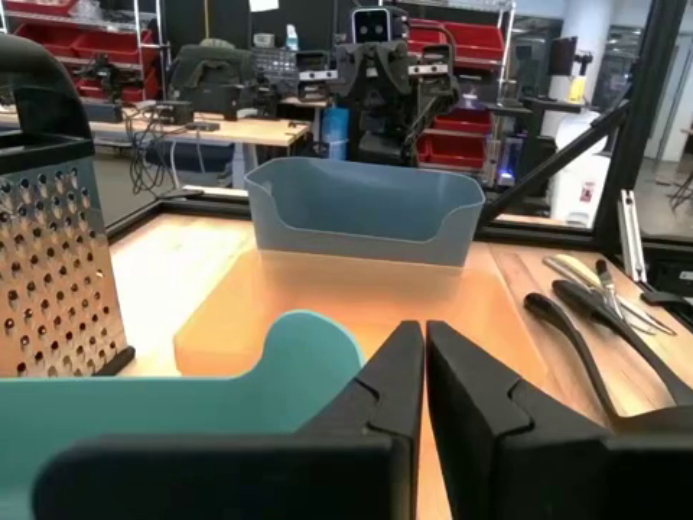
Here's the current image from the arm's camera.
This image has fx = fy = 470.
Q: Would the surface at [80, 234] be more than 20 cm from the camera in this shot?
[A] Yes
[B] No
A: [A] Yes
